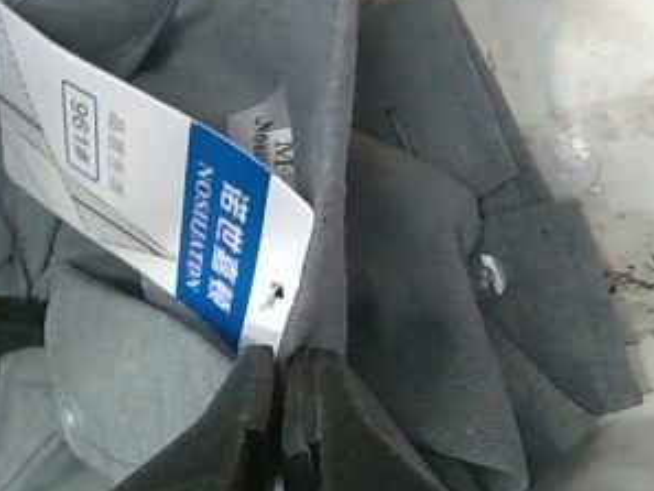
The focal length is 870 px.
- Does the label near (161, 194) fall at a range of less than 300 millimeters from the camera?
- yes
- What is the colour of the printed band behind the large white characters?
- The printed band is blue.
- I'd like the distance from the camera to the spot at pixel (287, 287). (in millimeters)
- about 170 millimeters
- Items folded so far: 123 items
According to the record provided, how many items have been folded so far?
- A total of 123 items have been folded so far.
- what is distance between the spot at pixel (375, 353) and the label near (161, 194)
(in millimeters)
- about 57 millimeters
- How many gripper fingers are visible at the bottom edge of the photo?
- There are two gripper fingers visible.
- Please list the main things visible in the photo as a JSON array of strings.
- ["garment", "paper hang tag", "sewn-in label", "button", "gripper fingers"]
- What is the depth value of the spot at pixel (375, 353) (millimeters)?
- about 191 millimeters
